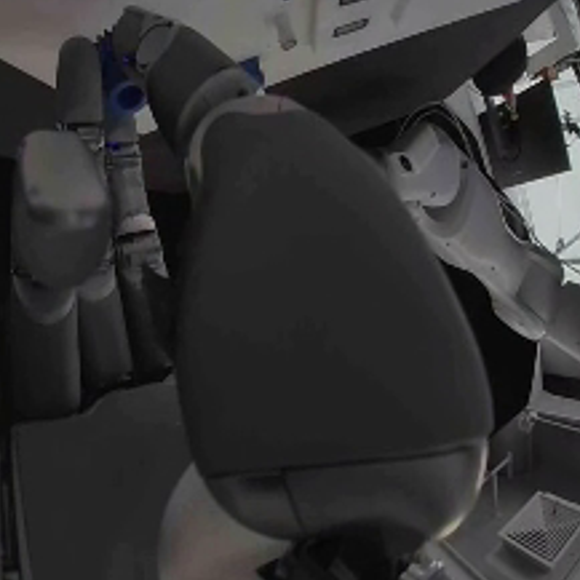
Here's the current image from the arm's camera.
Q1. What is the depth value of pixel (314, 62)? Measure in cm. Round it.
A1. It's about 27cm away.

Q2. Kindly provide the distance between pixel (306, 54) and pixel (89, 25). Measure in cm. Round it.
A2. Just about 17cm.

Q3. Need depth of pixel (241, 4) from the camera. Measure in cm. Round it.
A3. Looks like 16cm.

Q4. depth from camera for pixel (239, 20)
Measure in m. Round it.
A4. 0.17m, roughly.

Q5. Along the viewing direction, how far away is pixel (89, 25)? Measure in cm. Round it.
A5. The camera is 12cm from pixel (89, 25).

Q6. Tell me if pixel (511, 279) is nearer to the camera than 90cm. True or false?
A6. True

